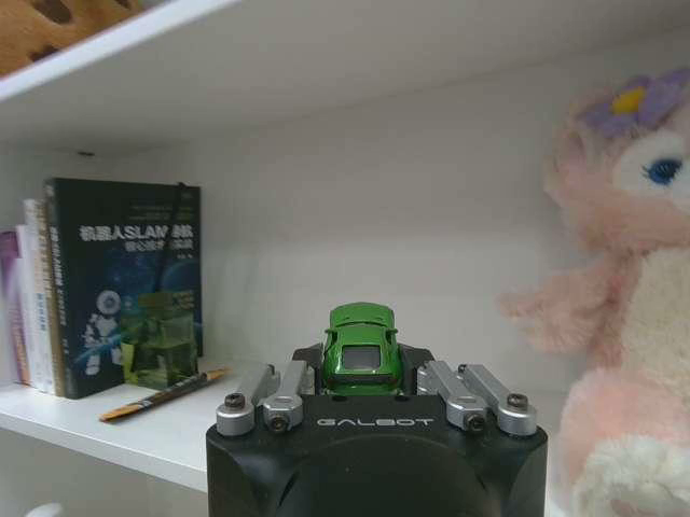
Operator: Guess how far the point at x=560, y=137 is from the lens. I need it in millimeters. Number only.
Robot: 344
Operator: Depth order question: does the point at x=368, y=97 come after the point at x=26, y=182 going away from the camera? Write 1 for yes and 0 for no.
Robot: 0
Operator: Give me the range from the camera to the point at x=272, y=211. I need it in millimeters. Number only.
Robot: 560
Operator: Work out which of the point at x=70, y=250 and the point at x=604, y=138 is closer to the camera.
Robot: point at x=604, y=138
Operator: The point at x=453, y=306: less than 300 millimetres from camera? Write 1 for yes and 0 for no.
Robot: 0
